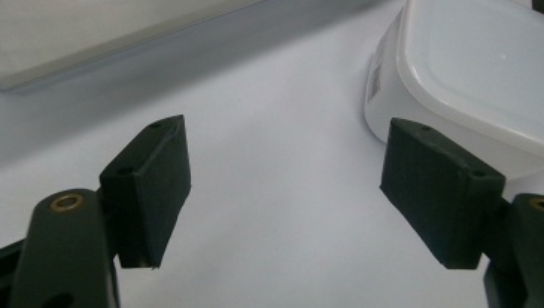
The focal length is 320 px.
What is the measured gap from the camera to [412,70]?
17.2cm

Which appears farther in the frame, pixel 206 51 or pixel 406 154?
pixel 206 51

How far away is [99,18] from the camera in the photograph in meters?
0.201

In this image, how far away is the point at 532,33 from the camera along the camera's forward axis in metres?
0.212

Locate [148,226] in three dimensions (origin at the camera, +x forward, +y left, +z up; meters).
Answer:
(0.077, 0.029, -0.017)

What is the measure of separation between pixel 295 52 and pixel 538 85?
0.503 ft

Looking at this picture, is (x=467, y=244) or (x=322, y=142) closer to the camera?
(x=467, y=244)

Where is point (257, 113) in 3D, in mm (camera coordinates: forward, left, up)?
(216, 10, 27)

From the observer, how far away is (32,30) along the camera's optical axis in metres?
0.188

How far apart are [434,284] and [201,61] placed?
0.676 ft

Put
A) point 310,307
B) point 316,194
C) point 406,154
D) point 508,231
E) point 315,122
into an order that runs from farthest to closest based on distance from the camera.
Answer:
point 315,122, point 316,194, point 310,307, point 406,154, point 508,231

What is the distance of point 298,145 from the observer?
0.214m

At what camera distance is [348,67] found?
0.251 meters

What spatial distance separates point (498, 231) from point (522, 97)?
150 mm

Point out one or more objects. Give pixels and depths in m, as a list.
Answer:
- box (480, 66): 0.186 m

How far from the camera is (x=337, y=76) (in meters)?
0.245

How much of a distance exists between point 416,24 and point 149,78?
16.8 cm

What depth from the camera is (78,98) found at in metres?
0.192
